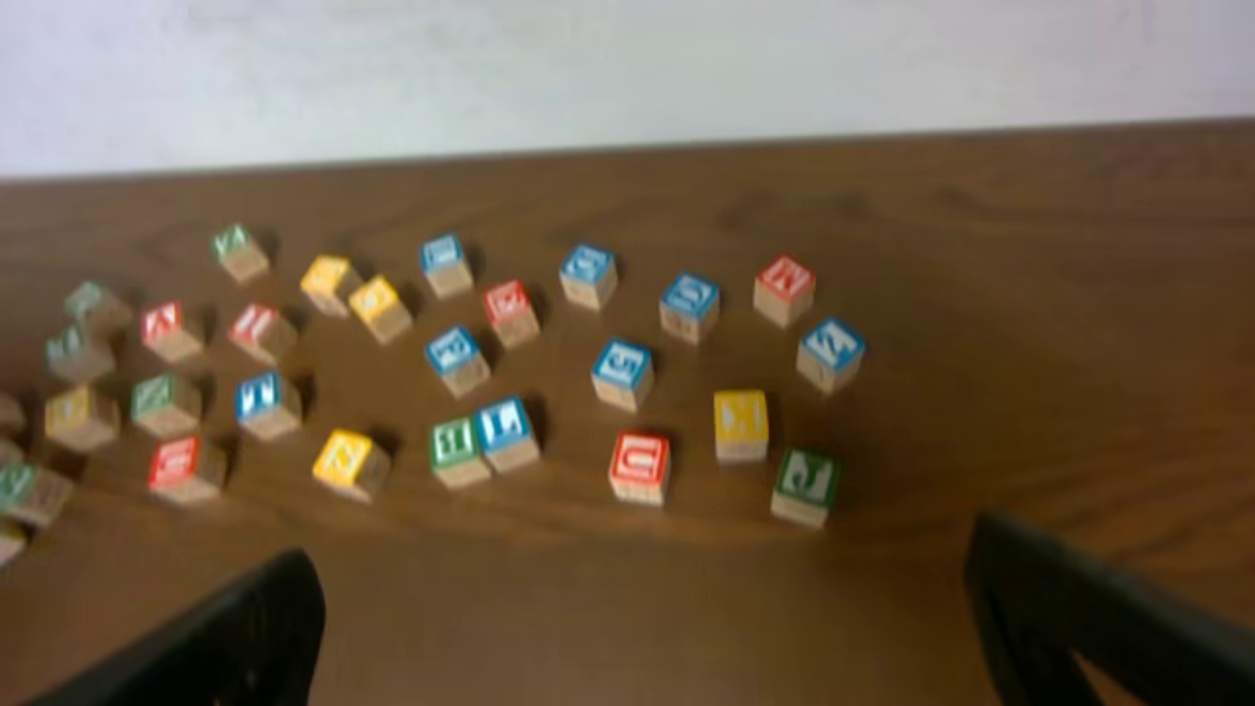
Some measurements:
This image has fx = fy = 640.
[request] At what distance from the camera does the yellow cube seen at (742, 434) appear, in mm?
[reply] 370
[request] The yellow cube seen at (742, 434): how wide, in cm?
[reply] 3.1
